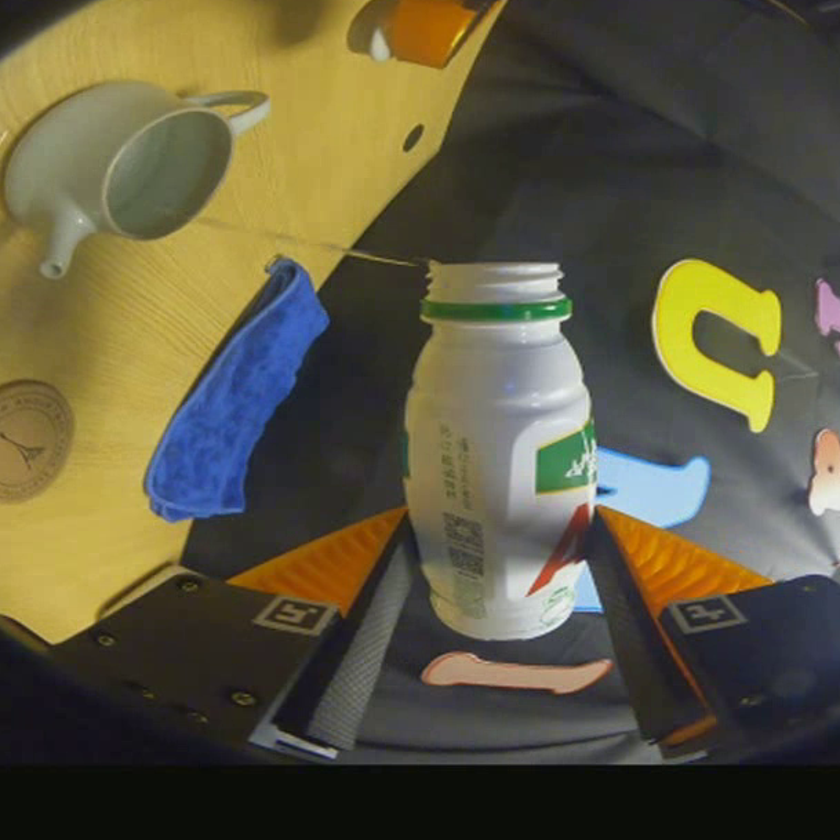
[request] need width of the bottle
(in millimetres)
[reply] 51
